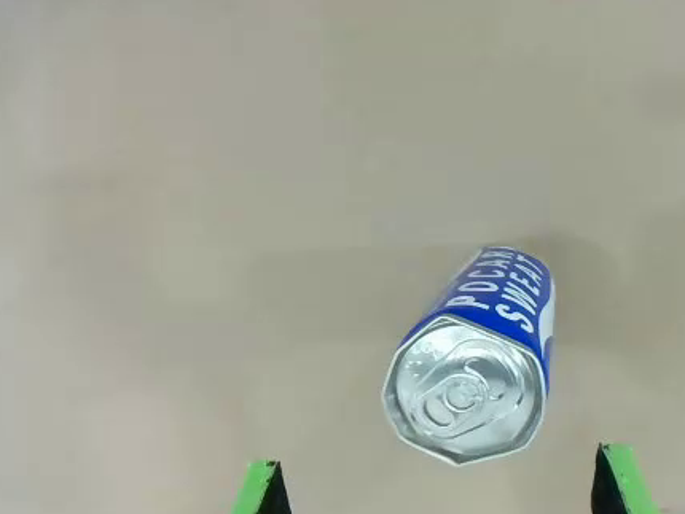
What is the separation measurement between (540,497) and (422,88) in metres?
0.244

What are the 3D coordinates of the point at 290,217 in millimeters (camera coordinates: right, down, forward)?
(-30, -23, 329)

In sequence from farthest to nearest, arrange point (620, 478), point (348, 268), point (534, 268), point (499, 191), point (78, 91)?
point (78, 91) → point (348, 268) → point (499, 191) → point (534, 268) → point (620, 478)

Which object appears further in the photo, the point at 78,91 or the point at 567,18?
the point at 78,91

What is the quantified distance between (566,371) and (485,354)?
0.481 feet

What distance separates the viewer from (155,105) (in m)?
0.352

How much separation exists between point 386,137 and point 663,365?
0.194 meters

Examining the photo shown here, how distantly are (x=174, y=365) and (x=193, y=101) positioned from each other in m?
0.175

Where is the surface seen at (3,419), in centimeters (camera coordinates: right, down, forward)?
(-32.8, 15.0, 47.0)

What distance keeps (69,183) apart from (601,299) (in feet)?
1.189

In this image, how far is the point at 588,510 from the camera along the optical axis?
29.4 cm

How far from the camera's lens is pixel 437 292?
1.006 ft

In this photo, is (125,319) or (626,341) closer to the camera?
(626,341)

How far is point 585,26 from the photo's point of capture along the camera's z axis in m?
0.257

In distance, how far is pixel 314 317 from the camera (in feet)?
1.097

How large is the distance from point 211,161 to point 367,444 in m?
0.197

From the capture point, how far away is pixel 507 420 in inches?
6.66

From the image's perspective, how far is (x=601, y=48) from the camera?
0.842 ft

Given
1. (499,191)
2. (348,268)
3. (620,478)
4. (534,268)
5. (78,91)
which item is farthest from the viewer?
(78,91)

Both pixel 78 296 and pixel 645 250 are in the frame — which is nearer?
pixel 645 250

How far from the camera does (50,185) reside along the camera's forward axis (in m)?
0.396

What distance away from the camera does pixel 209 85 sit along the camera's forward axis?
1.101 feet

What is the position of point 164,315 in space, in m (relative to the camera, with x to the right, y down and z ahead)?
(-0.120, 0.039, 0.374)
